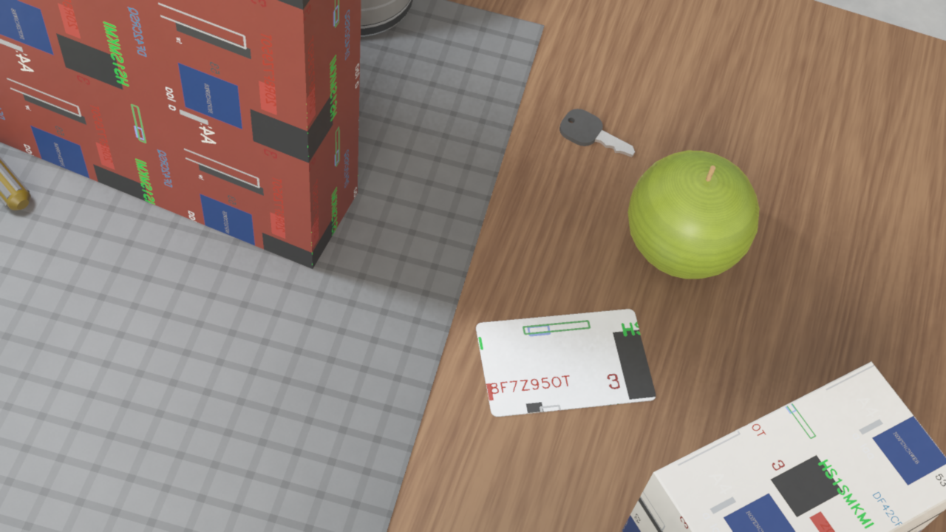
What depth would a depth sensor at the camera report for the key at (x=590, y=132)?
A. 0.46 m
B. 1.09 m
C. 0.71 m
C
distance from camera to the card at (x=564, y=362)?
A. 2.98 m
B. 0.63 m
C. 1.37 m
B
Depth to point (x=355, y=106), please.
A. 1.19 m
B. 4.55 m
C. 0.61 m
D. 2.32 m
C
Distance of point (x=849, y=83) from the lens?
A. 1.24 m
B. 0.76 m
B
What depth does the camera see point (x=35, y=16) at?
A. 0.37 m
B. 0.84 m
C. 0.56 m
C
